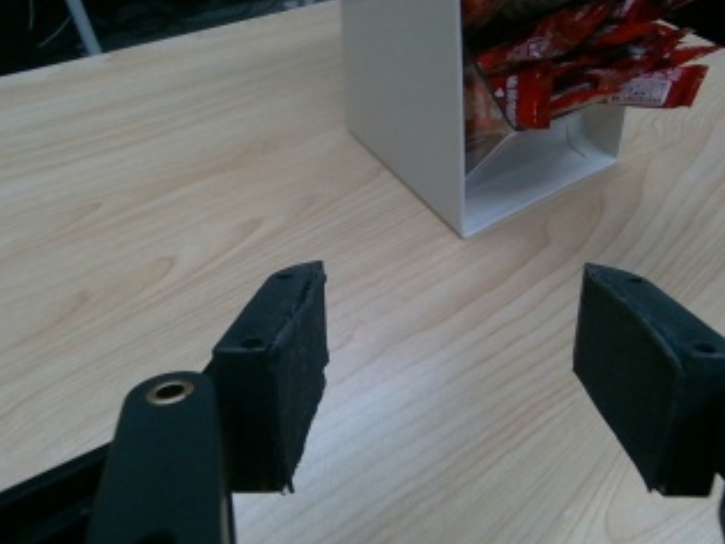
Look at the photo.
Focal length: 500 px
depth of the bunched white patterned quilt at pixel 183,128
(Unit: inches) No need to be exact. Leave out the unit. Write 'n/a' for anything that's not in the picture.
n/a

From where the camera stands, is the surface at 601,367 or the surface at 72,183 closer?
surface at 601,367

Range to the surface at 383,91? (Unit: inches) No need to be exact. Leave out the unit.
11

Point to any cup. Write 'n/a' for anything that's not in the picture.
n/a

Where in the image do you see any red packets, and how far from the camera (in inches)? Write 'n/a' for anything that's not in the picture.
581,74, 8 inches

